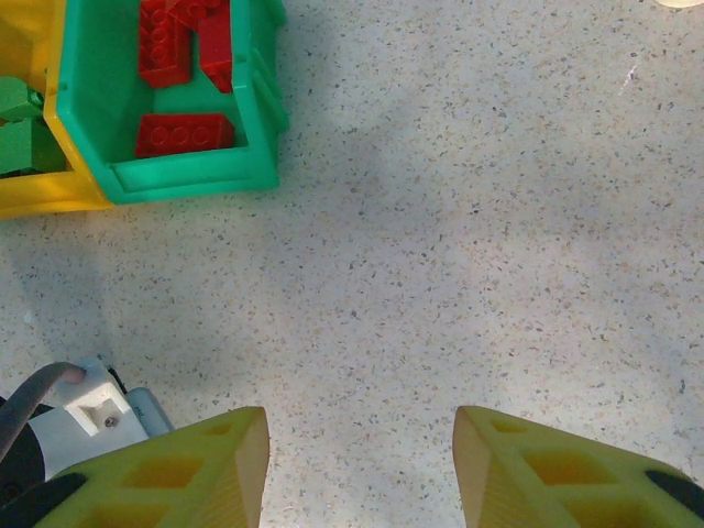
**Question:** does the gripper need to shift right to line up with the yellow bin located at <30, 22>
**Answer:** No

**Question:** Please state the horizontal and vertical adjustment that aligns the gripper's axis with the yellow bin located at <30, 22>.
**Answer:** Left: 270 mm, then up: 98 mm

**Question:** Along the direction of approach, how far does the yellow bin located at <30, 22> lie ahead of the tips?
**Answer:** 337 mm

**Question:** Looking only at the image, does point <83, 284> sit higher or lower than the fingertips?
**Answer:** Higher

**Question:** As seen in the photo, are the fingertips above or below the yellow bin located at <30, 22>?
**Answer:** Below

